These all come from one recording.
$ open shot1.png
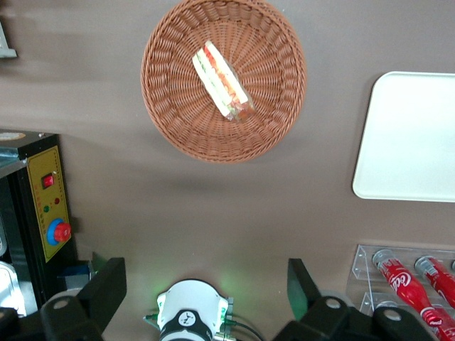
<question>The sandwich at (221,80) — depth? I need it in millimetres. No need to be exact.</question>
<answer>441 mm</answer>
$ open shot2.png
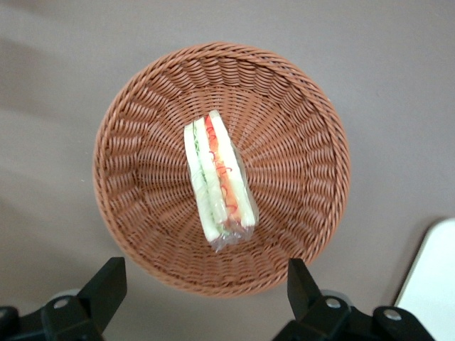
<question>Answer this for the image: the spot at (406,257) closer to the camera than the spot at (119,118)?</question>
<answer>no</answer>
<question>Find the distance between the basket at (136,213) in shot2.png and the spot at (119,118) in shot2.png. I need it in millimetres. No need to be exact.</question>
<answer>120 mm</answer>
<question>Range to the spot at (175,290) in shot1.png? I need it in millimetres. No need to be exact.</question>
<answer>697 mm</answer>
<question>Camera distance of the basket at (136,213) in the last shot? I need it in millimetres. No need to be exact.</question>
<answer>350 mm</answer>
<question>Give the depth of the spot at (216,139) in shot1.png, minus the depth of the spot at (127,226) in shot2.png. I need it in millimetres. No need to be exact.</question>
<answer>225 mm</answer>
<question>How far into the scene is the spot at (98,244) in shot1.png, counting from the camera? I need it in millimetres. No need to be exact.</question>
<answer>679 mm</answer>
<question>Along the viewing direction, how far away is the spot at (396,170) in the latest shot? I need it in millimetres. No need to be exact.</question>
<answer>358 mm</answer>
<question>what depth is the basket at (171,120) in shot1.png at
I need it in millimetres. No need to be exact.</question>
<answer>534 mm</answer>
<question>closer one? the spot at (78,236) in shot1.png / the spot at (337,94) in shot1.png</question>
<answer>the spot at (337,94) in shot1.png</answer>
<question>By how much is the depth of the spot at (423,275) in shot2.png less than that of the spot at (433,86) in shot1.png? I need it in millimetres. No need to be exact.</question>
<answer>152 mm</answer>
